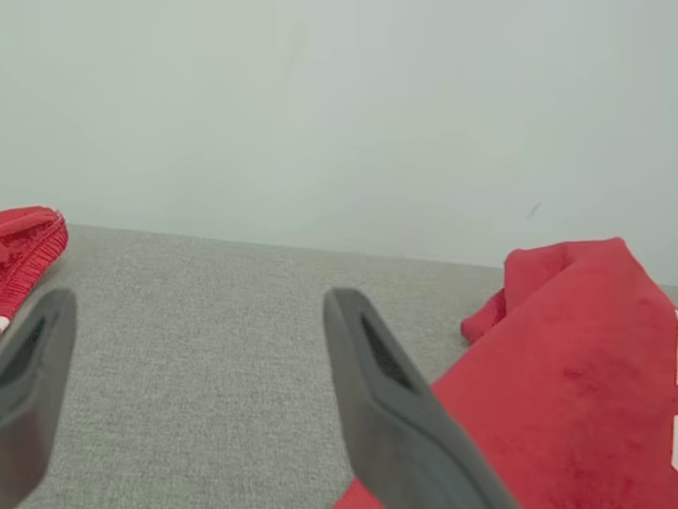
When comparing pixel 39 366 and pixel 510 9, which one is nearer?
pixel 39 366

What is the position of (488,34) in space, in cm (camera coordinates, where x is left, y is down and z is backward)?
(-12.8, -19.5, -59.6)

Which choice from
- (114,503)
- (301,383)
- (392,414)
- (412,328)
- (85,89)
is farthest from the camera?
(85,89)

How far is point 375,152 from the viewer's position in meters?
0.62

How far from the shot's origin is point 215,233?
0.62 meters

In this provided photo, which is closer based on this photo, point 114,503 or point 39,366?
point 39,366

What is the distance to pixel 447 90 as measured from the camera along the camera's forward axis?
1.997 feet

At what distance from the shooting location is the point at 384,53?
0.58 meters

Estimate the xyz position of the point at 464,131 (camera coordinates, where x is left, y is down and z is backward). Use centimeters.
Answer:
(-11.2, -11.5, -62.8)

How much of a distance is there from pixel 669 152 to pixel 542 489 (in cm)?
52.7

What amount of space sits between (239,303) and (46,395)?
0.28 m

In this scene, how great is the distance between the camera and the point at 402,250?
26.19 inches

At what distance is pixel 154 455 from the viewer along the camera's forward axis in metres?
0.24

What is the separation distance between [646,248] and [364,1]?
38.2 centimetres

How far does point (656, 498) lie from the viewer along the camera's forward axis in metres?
0.27

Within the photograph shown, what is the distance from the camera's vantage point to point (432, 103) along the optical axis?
2.005 ft

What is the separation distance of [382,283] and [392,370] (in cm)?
33.9

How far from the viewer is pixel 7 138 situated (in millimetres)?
547

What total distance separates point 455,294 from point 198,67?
1.006 ft

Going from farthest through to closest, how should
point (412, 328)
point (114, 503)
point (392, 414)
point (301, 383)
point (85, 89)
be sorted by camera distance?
point (85, 89) → point (412, 328) → point (301, 383) → point (114, 503) → point (392, 414)

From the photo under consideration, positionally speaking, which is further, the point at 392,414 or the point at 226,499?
the point at 226,499

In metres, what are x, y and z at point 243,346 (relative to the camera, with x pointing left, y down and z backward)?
(0.049, 0.047, -0.320)

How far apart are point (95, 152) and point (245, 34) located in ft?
0.59
